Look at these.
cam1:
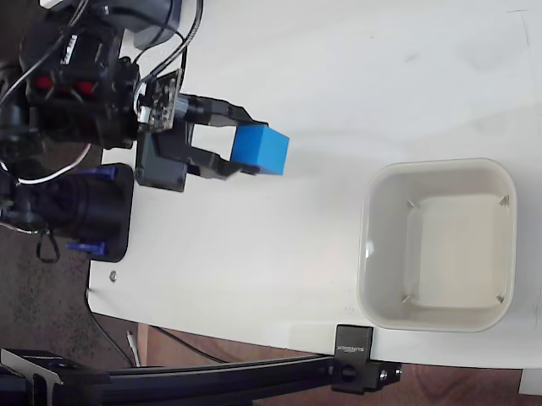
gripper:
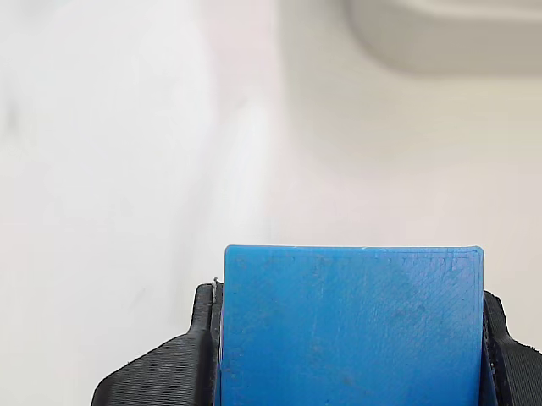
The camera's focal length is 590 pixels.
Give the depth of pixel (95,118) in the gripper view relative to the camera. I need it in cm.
30.1 centimeters
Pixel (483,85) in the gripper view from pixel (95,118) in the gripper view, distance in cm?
21.9 centimeters
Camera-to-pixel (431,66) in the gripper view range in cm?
31.4 centimeters
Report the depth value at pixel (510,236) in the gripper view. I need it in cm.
28.9 centimeters
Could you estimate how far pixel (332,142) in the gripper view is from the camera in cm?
30.0 centimeters
